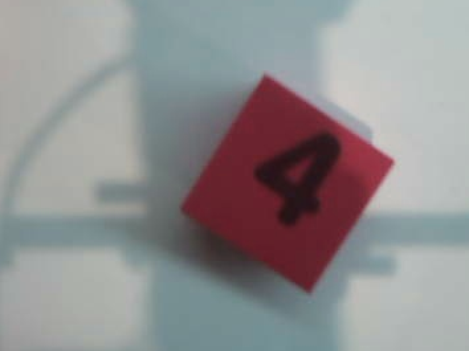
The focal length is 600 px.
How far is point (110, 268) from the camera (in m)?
0.24
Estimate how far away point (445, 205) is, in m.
0.24
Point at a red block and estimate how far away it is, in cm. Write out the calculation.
Location: (290, 179)
Opposite edges: (244, 251), (329, 118)
Apparent size = √((329 − 244)² + (251 − 118)²) = 158 px
Physical size ≈ 5.0 cm
Distance = focal length × physical size / apparent size = 600 × 5.0 / 158 = 19.0 cm
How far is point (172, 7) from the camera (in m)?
0.23
